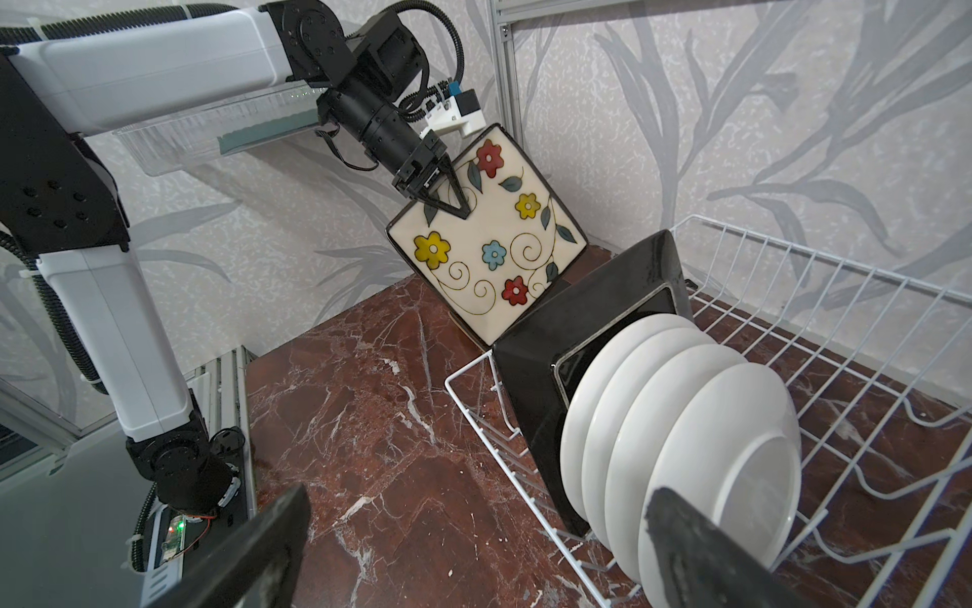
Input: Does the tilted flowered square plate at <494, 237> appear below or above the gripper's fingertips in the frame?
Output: above
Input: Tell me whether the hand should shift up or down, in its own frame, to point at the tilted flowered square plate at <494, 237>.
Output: down
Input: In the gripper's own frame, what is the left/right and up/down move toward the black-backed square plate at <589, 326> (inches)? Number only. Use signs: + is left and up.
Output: (-3.9, -2.1)
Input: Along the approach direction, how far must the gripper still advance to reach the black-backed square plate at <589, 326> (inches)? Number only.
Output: 7.3
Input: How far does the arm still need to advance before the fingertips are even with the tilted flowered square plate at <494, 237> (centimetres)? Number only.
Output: 41.4
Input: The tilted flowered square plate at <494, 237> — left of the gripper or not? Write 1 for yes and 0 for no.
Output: 0
